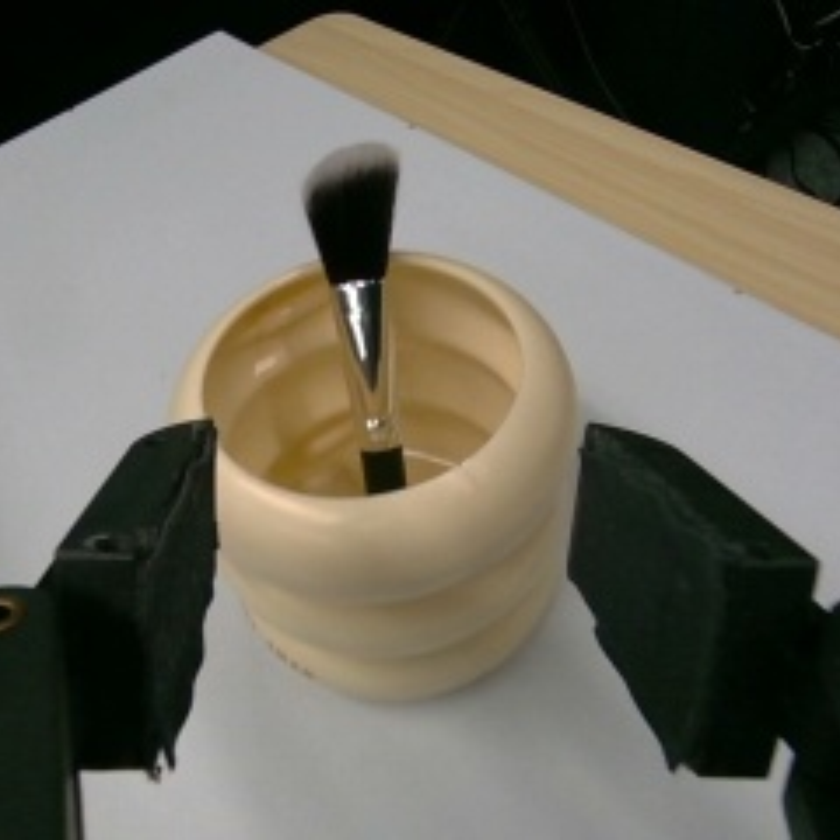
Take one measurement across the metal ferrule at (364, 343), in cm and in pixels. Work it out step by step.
True span ≈ 4.6 cm
Endpoints: (356, 280), (380, 450)
Span in pixels = √((380 - 356)² + (450 - 280)²) = 172 px
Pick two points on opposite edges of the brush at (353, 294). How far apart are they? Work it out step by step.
True span ≈ 7.5 cm
Endpoints: (350, 148), (357, 435)
Span in pixels = √((357 - 350)² + (435 - 148)²) = 287 px
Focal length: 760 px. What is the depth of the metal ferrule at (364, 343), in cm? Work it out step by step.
Depth = focal length · true span / span in pixels = 760 · 4.6 / 172 = 20.3 cm
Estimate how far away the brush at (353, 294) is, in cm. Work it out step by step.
Depth = focal length · true span / span in pixels = 760 · 7.5 / 287 = 19.9 cm
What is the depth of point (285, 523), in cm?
16.6
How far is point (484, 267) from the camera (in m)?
0.35
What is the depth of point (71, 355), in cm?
35.9
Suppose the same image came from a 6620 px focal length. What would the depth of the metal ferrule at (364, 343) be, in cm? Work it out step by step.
Depth = focal length · true span / span in pixels = 6620 · 4.6 / 172 = 177.0 cm
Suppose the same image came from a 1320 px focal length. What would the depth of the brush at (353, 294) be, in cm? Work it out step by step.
Depth = focal length · true span / span in pixels = 1320 · 7.5 / 287 = 34.5 cm
